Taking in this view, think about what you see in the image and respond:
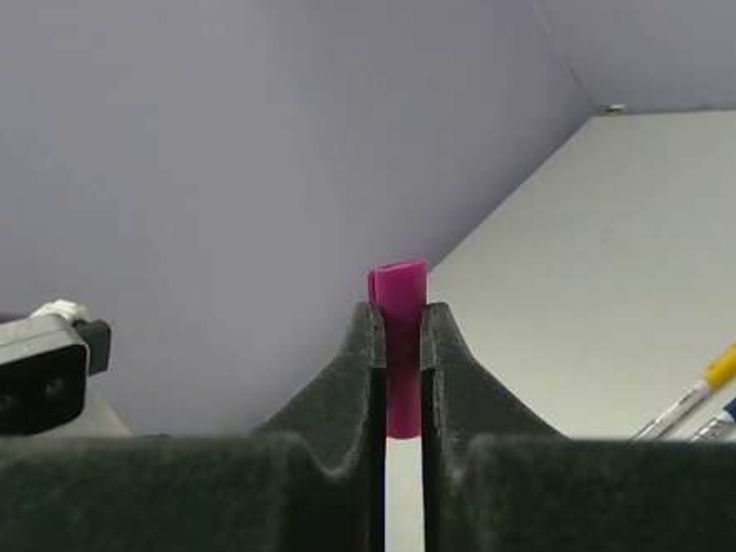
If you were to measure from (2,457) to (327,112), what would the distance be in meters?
0.786

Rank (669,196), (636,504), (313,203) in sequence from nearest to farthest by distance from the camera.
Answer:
(636,504) < (669,196) < (313,203)

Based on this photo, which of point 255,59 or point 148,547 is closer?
point 148,547

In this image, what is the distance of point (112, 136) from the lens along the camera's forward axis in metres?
0.716

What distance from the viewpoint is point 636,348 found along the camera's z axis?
513 millimetres

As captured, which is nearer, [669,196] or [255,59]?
[669,196]

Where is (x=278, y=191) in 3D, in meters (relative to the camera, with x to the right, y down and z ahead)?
(-0.106, -0.102, 0.792)

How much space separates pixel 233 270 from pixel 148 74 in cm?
23.7

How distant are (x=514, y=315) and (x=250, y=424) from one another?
0.369m

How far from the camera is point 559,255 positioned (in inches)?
27.05

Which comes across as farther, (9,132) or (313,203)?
(313,203)

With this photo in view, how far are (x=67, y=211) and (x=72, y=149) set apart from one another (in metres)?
0.066

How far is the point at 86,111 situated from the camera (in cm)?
70.2

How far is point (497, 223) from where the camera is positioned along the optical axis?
0.838m

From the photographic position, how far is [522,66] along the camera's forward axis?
87.8cm

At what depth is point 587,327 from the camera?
57.2cm

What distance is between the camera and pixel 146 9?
0.704 metres

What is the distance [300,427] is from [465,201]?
0.822 metres

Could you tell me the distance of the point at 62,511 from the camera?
0.034 m

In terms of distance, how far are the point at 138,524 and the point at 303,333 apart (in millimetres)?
806

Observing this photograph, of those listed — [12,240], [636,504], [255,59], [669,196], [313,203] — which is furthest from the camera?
[313,203]

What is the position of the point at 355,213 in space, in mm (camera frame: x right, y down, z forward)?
(-15, -80, 831)

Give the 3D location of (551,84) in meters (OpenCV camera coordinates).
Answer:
(0.258, -0.270, 0.900)
